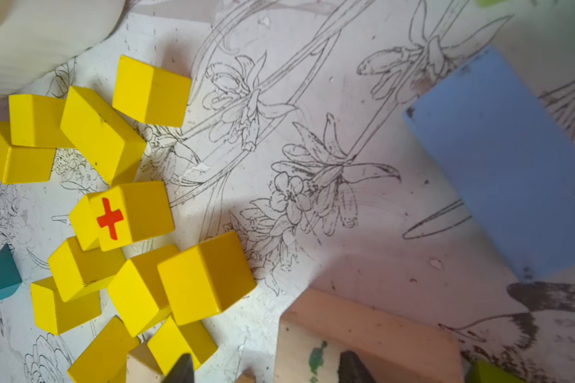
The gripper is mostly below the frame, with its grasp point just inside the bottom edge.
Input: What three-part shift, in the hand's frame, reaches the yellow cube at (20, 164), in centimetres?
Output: 17.8 centimeters left / 1.4 centimeters up / 13.9 centimeters forward
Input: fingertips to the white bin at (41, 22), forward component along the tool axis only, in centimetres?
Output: 10.7 centimeters
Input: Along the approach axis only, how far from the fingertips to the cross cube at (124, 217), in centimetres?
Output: 6.9 centimeters
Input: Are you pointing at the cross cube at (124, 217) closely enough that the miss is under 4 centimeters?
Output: no
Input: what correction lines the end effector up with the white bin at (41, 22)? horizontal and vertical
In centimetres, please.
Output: 11.3 centimeters left / 9.5 centimeters up
